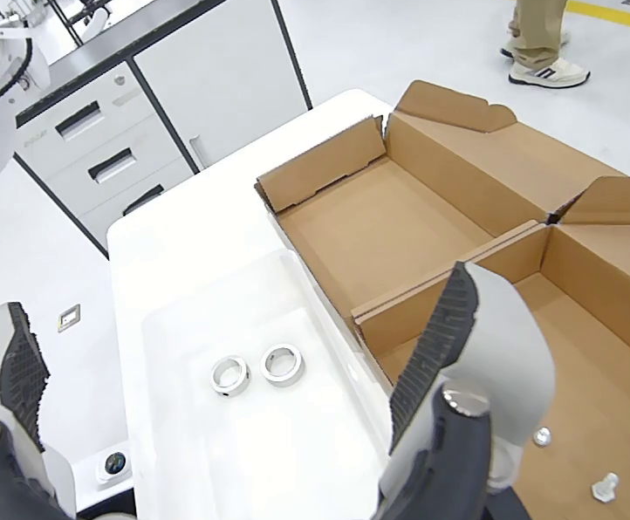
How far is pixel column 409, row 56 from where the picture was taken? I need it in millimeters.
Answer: 2295 mm
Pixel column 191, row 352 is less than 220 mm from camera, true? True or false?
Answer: false
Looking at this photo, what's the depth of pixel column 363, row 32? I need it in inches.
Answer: 106.0 in
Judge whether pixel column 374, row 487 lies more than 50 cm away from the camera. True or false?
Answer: false
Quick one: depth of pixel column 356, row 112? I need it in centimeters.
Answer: 81.3 cm
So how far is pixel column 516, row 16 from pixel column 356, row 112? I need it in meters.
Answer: 1.438 m
